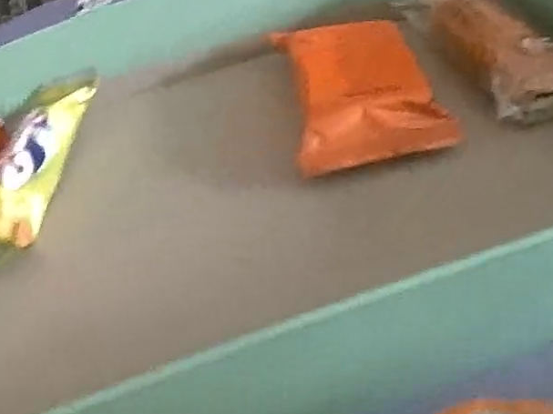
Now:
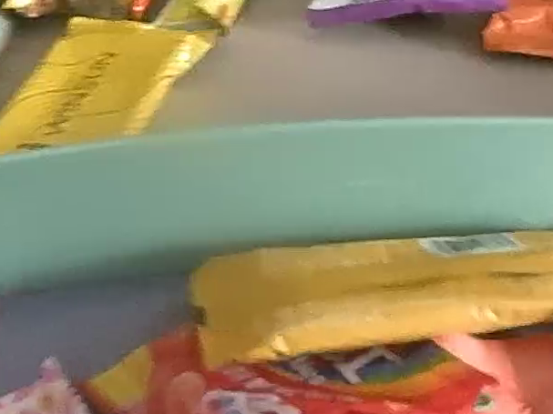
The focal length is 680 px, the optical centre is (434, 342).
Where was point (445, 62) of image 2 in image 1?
[270, 205]
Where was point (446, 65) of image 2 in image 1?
[272, 209]
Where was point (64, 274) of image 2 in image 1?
out of view
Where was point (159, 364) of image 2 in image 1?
out of view
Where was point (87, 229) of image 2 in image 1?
out of view
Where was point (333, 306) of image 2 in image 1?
out of view
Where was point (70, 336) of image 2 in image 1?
out of view
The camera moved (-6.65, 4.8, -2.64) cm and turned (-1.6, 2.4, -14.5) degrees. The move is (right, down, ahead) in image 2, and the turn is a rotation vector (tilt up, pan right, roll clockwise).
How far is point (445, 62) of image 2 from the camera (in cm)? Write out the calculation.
In image 1: (270, 205)
Lens distortion: too large to triangulate
Depth by eye ≈ 29.3 cm
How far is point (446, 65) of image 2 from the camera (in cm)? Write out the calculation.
In image 1: (272, 209)
Lens distortion: too large to triangulate
Depth by eye ≈ 29.1 cm
